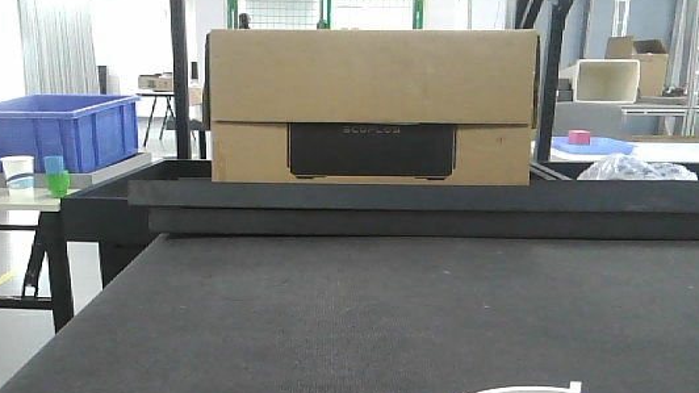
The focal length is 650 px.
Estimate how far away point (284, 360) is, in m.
0.55
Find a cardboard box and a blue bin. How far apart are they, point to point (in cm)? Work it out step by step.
Cardboard box: at (312, 107), depth: about 91.1 cm
Blue bin: at (90, 130), depth: about 150.5 cm
Gap across the image: about 51.1 cm
Depth gap = 150.5 - 91.1 = 59.4 cm
Total distance = sqrt(gap across the image^2 + depth gap^2) = sqrt(51.1^2 + 59.4^2) = 78.4 cm
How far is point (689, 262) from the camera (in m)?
0.82
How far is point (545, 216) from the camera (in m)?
0.92
